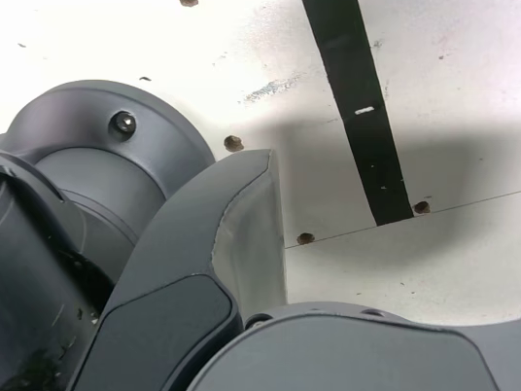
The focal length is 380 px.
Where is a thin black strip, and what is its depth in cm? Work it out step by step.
Location: (354, 91)
Edges: (332, 91), (377, 76)
Size in pixels = sqrt((377 - 332)**2 + (91 - 76)**2) = 47 px
Real size ~ 2.0 cm
Distance = focal length * real size / size in pixels = 380 * 2.0 / 47 = 16.2 cm
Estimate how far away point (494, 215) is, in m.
0.200
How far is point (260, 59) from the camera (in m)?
0.160
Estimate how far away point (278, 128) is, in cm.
17.8
